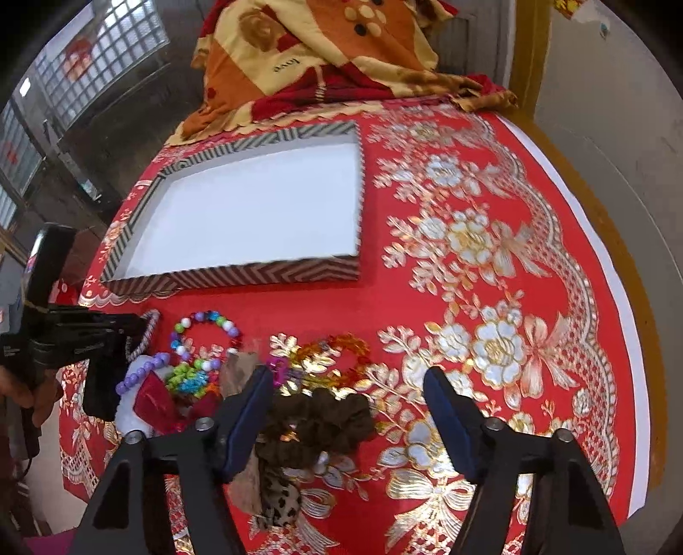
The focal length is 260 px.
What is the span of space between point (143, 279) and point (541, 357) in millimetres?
381

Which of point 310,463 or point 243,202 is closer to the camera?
point 310,463

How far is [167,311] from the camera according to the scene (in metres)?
0.234

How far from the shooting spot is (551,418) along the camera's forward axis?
145 millimetres

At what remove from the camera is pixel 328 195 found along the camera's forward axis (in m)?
0.269

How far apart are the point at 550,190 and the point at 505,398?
28.2 cm

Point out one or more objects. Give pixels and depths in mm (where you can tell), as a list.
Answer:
- dark brown scrunchie [325,421]: 151 mm
- folded orange blanket [325,56]
- orange bead bracelet [342,346]
- leopard-print hair tie [278,500]

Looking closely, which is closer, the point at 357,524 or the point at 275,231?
the point at 357,524

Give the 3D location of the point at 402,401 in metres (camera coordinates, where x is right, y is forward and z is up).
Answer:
(0.041, 0.174, -0.069)

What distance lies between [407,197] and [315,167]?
123 mm

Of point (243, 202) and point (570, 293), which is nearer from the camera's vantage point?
point (570, 293)

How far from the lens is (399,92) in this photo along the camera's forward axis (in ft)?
1.204

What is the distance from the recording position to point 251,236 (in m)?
0.256

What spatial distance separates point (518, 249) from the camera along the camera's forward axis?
8.42 inches

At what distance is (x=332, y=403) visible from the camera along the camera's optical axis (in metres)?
0.155

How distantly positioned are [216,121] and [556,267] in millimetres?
634

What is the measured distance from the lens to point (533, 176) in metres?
0.259

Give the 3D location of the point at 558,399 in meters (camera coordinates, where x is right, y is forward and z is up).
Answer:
(0.174, 0.150, -0.078)
